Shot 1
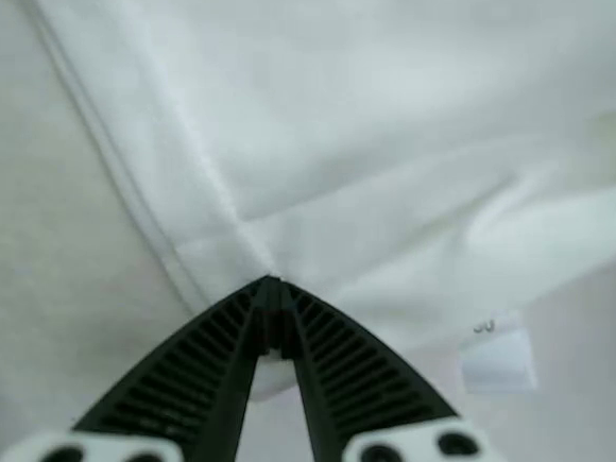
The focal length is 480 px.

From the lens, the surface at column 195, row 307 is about 5.0 in away.
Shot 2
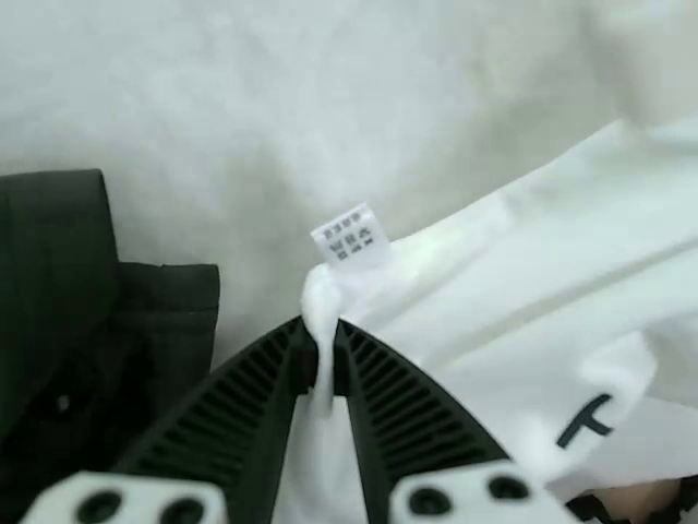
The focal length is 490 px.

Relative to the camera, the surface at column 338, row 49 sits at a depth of 4.5 in.
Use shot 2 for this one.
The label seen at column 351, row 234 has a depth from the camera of 5.3 in.
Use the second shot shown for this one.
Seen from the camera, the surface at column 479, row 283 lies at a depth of 5.6 in.
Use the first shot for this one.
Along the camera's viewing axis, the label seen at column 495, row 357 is 5.0 in out.
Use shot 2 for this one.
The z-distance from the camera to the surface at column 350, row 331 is 5.0 in.
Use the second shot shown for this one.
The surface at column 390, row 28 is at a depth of 4.4 in.
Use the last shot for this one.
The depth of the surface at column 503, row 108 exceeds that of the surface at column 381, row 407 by 1.0 in.
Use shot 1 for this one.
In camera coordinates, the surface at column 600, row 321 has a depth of 4.7 in.
